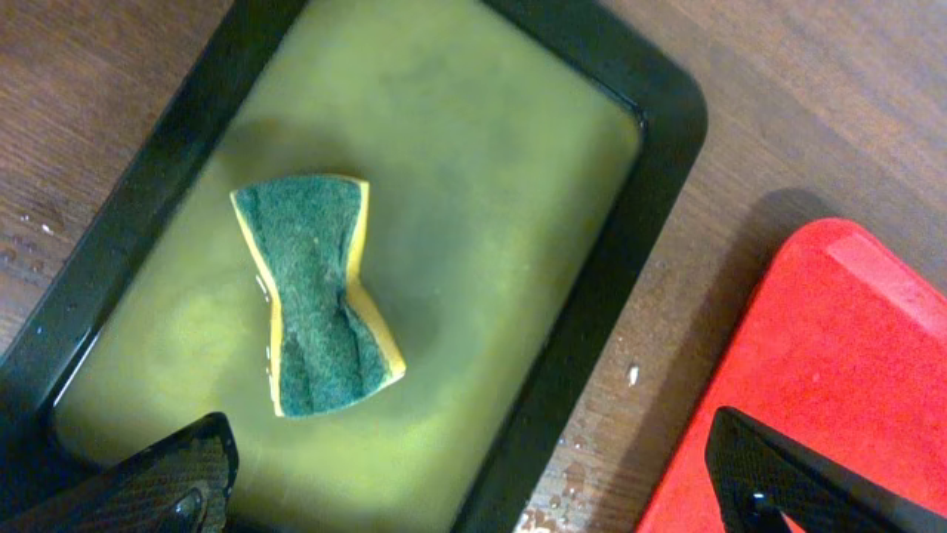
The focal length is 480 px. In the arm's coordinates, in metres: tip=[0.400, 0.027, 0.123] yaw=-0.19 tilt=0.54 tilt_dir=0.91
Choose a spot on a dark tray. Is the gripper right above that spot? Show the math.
Dark tray: pixel (607, 282)
Where the gripper would land: (403, 350)
Offset right in the image ≈ 0.093 m
Offset up in the image ≈ 0.030 m
Image right, in the arm's axes = (cos(yaw), sin(yaw)) = (cos(-0.19), sin(-0.19)) = (0.982, -0.189)
Image up, in the arm's axes = (-sin(yaw), cos(yaw)) = (0.189, 0.982)
Move = offset right × image right + offset up × image up = 0.093 × (0.982, -0.189) + 0.030 × (0.189, 0.982) = (0.097, 0.012) m
Target = tip + move = (0.400, 0.027) + (0.097, 0.012) = (0.497, 0.039) m
Length of the move = √(0.097² + 0.012²) = 0.098 m
Lined up (within 0.02 m)? 0.098 ≥ 0.02, so no
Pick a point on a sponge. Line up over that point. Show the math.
Sponge: pixel (315, 296)
Where the gripper would land: (403, 350)
Offset right in the image ≈ -0.035 m
Offset up in the image ≈ 0.024 m
Image right, in the arm's axes = (cos(yaw), sin(yaw)) = (cos(-0.19), sin(-0.19)) = (0.982, -0.189)
Image up, in the arm's axes = (-sin(yaw), cos(yaw)) = (0.189, 0.982)
Move = offset right × image right + offset up × image up = -0.035 × (0.982, -0.189) + 0.024 × (0.189, 0.982) = (-0.030, 0.030) m
Target = tip + move = (0.400, 0.027) + (-0.030, 0.030) = (0.370, 0.057) m
Length of the move = √((-0.030)² + 0.030²) = 0.042 m
Lined up already (within 0.02 m)? 0.042 ≥ 0.02, so no
